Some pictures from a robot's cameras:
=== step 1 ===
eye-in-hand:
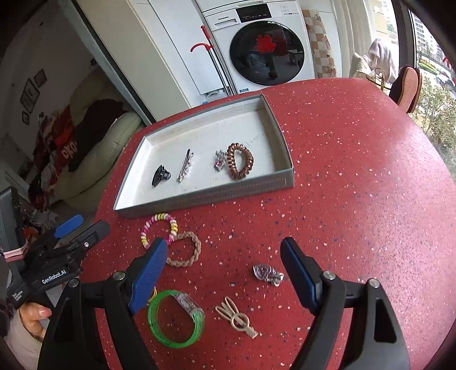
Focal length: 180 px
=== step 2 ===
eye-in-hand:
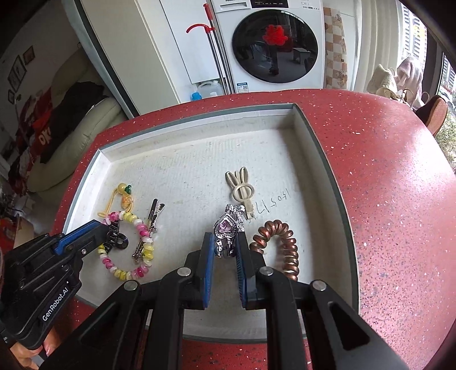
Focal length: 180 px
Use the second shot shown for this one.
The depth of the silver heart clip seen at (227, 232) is 5.1 in.
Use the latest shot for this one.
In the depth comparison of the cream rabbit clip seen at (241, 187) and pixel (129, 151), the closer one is the cream rabbit clip seen at (241, 187).
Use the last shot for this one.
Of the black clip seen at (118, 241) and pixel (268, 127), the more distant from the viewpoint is pixel (268, 127).
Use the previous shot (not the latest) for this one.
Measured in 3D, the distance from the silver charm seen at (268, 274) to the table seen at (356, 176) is 6.6 in.
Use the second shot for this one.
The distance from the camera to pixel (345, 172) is 5.8 in.
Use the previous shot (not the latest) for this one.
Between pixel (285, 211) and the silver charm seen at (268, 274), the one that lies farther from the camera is pixel (285, 211).
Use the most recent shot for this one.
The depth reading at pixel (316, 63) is 28.4 in.
